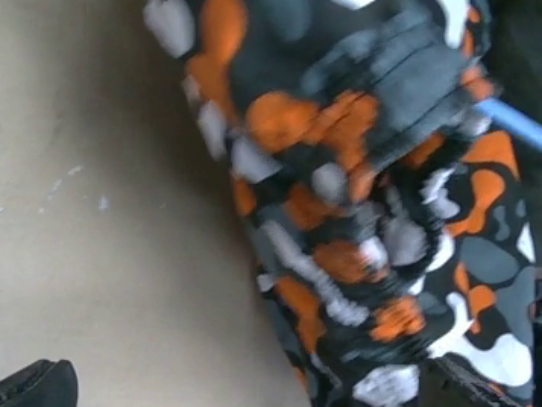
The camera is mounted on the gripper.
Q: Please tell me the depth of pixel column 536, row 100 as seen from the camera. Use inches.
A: 15.5 inches
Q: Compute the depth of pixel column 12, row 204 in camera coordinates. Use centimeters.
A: 27.4 centimeters
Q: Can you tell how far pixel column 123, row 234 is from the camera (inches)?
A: 12.7 inches
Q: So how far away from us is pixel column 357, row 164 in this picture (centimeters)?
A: 16.8 centimeters
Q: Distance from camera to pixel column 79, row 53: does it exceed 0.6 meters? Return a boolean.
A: false
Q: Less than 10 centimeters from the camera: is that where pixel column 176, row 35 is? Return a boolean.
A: false
